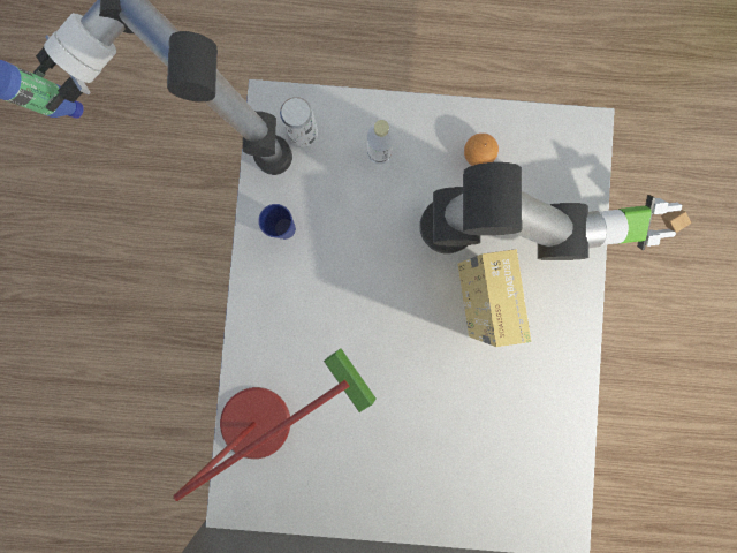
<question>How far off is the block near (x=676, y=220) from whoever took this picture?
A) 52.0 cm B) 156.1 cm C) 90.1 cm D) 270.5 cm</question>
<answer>C</answer>
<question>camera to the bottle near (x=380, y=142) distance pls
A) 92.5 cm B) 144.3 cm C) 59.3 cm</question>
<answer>A</answer>
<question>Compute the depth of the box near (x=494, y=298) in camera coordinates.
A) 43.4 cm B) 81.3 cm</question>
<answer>B</answer>
